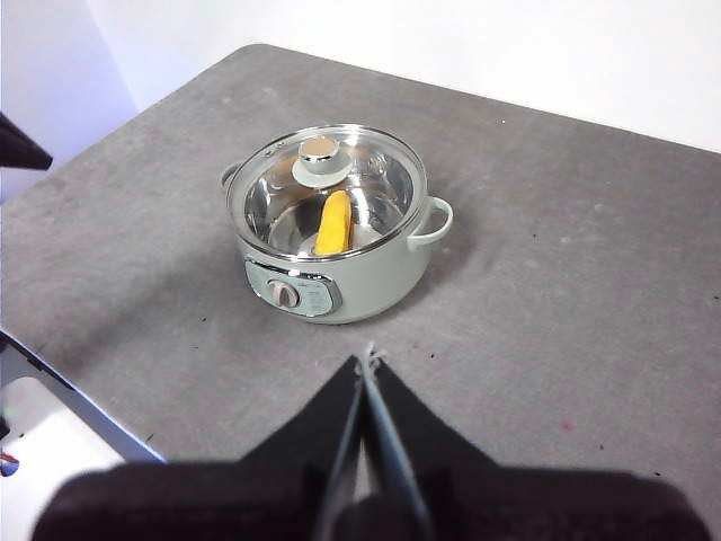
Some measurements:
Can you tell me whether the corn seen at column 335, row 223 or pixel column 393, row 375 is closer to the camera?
That would be pixel column 393, row 375.
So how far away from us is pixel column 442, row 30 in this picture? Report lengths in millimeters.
Estimated at 882 mm.
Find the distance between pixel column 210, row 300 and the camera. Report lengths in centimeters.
Maybe 67.6 cm.
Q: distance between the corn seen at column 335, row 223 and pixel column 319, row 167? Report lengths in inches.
Straight line: 3.8 in.
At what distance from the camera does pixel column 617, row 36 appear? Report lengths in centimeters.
Roughly 73.5 cm from the viewpoint.
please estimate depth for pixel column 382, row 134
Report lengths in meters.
Roughly 0.638 m from the viewpoint.
